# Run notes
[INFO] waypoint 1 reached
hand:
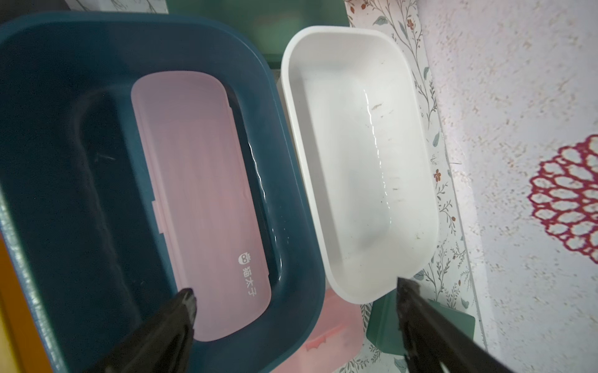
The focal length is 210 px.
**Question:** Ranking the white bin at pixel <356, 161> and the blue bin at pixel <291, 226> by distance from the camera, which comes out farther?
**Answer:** white bin

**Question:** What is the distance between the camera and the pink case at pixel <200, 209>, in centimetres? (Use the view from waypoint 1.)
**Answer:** 17.9

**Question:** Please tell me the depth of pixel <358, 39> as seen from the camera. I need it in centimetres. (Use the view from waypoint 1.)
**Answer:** 22.4

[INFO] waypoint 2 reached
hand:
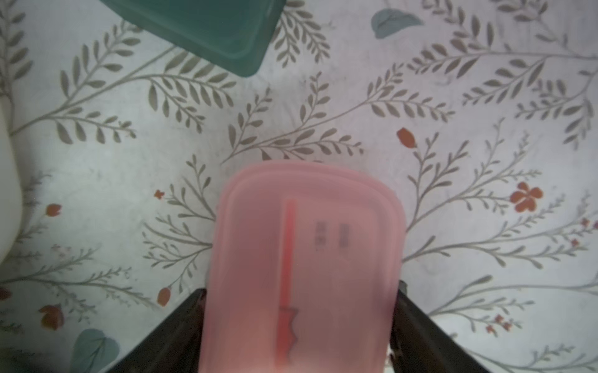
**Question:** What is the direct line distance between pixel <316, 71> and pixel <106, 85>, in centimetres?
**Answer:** 9.4

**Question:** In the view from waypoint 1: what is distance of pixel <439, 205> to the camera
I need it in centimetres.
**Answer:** 35.3

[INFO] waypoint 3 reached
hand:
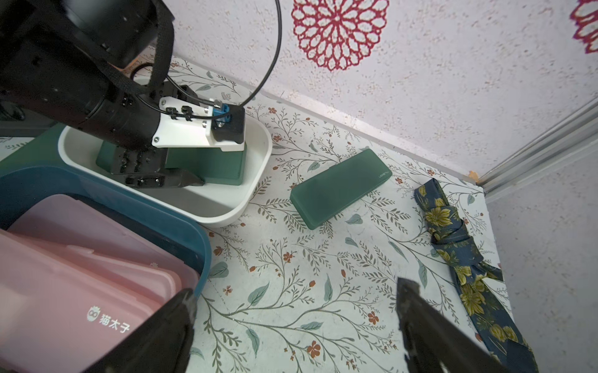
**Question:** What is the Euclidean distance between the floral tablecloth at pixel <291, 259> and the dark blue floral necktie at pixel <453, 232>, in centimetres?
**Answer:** 26.3

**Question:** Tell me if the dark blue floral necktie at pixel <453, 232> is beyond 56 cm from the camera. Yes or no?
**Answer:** No.

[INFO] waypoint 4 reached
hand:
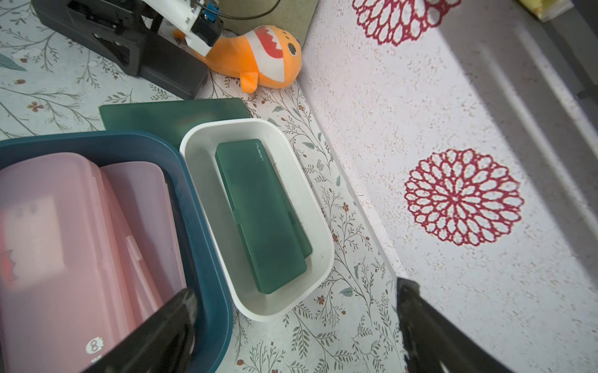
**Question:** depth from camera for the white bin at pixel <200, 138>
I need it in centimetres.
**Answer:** 28.3

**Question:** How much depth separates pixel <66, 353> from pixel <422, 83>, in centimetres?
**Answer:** 21.6

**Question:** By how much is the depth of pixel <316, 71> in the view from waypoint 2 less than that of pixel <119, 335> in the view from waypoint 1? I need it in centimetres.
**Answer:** 5.9

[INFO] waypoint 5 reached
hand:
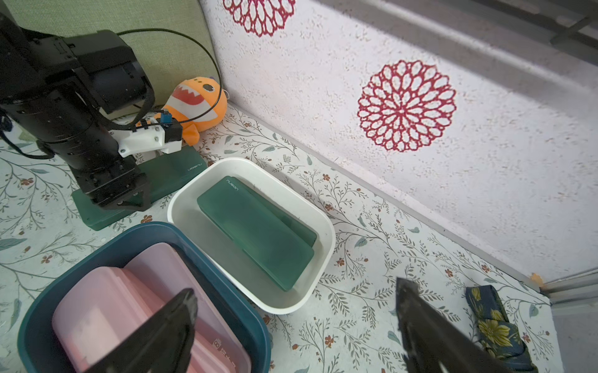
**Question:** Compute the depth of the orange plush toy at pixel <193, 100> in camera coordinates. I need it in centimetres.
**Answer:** 42.9

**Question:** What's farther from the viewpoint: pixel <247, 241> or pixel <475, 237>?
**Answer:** pixel <475, 237>

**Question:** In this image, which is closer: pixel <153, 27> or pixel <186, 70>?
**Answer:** pixel <153, 27>

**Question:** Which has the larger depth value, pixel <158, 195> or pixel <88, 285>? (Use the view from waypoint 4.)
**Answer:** pixel <158, 195>

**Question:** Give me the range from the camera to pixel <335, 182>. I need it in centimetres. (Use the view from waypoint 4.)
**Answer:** 47.0

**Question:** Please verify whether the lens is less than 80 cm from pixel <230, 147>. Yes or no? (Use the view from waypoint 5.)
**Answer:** Yes.

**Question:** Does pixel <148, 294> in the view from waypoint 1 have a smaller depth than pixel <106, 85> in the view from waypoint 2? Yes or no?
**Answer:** No.

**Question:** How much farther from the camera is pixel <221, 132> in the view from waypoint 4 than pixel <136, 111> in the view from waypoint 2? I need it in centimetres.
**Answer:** 21.0

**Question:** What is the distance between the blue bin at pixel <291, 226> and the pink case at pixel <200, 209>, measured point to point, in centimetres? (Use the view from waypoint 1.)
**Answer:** 8.2

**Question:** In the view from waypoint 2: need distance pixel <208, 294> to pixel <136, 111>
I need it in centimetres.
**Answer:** 8.1

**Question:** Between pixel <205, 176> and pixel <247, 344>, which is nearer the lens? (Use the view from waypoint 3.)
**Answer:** pixel <247, 344>

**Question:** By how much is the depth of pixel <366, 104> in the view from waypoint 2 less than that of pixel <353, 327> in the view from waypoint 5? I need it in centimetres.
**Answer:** 22.9

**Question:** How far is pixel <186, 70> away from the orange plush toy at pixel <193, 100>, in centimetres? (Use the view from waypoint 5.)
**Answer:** 11.2

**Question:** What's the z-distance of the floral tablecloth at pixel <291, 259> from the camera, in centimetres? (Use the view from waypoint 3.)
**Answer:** 30.3

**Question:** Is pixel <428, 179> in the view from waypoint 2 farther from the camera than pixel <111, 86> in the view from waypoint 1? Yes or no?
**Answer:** No.

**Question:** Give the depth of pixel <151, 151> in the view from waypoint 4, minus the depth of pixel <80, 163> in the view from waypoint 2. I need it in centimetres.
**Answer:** 15.7

